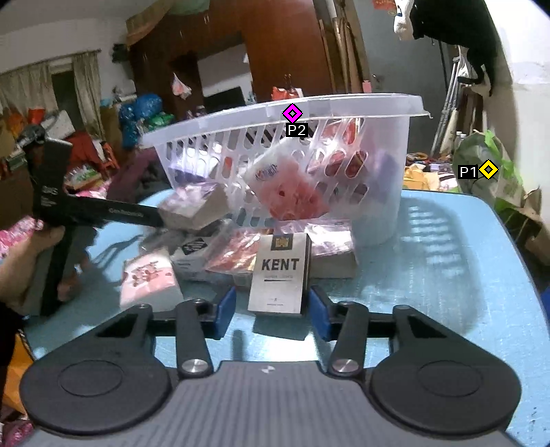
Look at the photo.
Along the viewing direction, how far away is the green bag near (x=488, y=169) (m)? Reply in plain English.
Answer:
The distance between the lens and the green bag near (x=488, y=169) is 0.598 meters.
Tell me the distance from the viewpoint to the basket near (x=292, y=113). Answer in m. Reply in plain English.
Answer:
The distance between the lens and the basket near (x=292, y=113) is 0.168 meters.
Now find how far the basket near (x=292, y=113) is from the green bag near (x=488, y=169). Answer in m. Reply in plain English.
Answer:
In the real scene, the green bag near (x=488, y=169) and the basket near (x=292, y=113) are separated by 0.823 meters, point to point.
